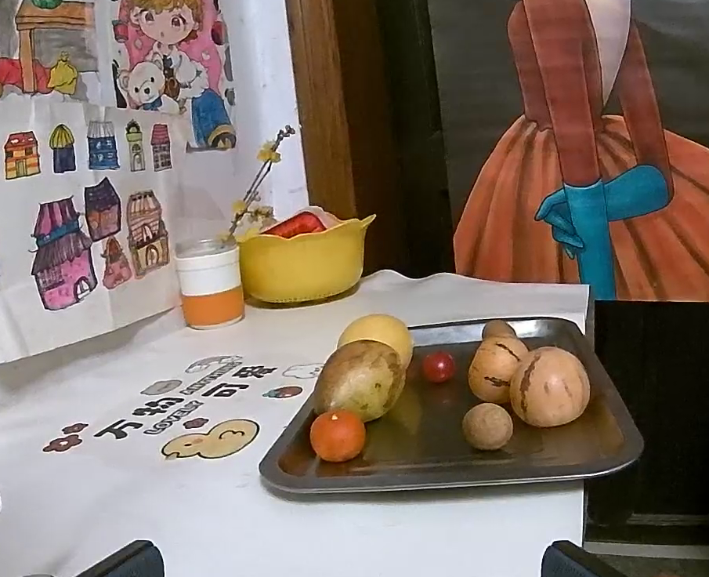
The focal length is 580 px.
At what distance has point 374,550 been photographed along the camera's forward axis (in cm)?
23.6

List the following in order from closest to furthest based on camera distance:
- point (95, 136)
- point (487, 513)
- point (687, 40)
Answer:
point (487, 513), point (95, 136), point (687, 40)

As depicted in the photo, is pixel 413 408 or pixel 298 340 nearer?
pixel 413 408

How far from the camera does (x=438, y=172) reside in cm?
108.6

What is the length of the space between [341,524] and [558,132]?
0.916m

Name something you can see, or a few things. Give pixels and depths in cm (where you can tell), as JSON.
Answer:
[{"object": "yellow round fruit", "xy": [379, 335]}, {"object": "tiny red tomato", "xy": [438, 367], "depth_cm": 43.4}, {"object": "small brown ball-shaped fruit", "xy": [487, 427], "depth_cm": 30.7}, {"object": "bench", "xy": [346, 571], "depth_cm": 22.4}, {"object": "small orange", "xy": [336, 435], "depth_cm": 32.4}, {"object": "large green-brown oval fruit", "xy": [362, 380], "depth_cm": 36.1}]

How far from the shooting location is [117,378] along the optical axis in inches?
21.57

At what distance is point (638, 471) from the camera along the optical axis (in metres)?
1.065

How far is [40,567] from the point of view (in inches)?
9.28

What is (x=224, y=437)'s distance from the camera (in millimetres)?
382

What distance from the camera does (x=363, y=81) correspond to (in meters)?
0.976

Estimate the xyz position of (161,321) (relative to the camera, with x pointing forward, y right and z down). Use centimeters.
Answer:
(70.7, -24.0, 3.5)

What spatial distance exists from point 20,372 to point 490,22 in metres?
0.944

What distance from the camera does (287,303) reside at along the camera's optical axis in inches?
32.43

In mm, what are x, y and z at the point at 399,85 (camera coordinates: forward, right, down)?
(1074, 85, -392)

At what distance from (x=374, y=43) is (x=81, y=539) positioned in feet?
3.223

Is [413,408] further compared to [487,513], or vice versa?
[413,408]

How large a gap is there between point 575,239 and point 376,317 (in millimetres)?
698
